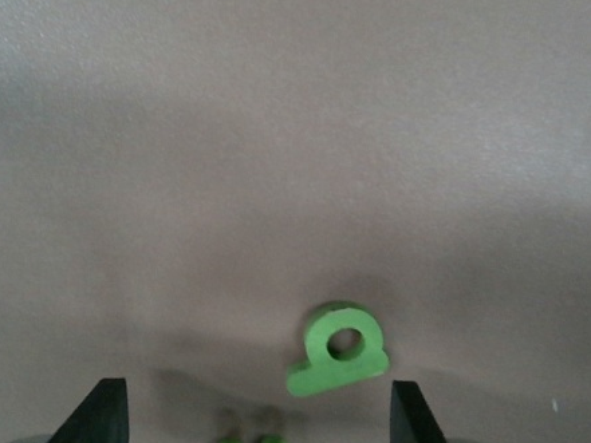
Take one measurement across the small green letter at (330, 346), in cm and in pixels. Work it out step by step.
True size ≈ 2.5 cm
Edges: (320, 307), (341, 385)
Size in pixels = √((341 - 320)² + (385 - 307)²) = 81 px
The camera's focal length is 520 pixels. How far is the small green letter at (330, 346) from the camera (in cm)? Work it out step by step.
Distance from the camera = focal length · true size / size in pixels = 520 · 2.5 / 81 = 16.0 cm
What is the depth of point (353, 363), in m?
0.16
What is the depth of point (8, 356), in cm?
16.1
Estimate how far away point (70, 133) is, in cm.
15.3
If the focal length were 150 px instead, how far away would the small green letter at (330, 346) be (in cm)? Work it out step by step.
Distance from the camera = focal length · true size / size in pixels = 150 · 2.5 / 81 = 4.6 cm
